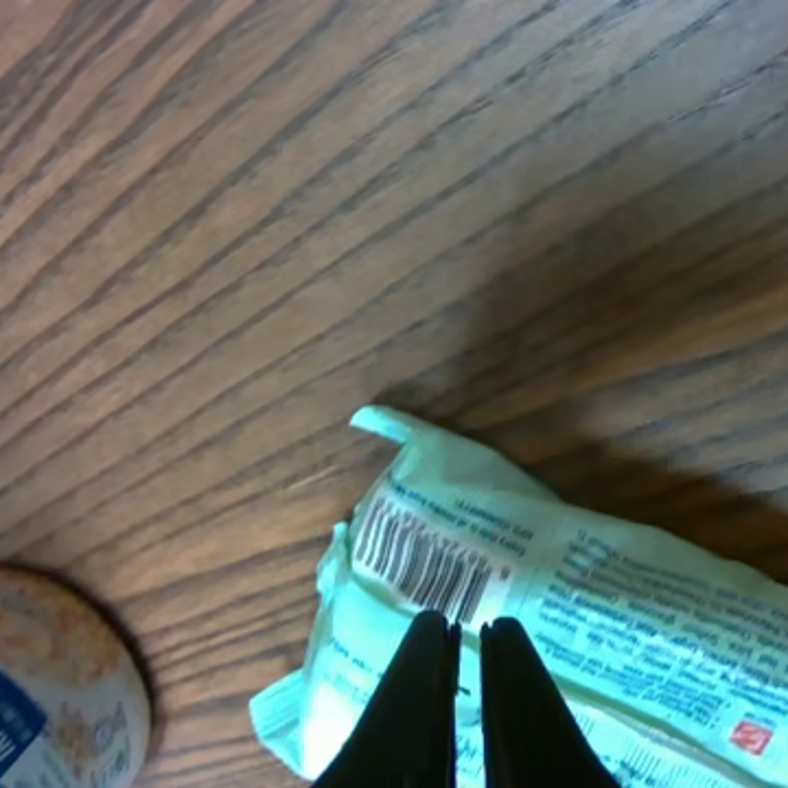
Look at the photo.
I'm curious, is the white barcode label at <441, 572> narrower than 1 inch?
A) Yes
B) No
A
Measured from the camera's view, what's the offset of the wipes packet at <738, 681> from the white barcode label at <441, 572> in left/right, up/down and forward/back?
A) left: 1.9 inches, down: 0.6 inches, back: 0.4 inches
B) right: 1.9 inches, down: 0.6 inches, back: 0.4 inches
B
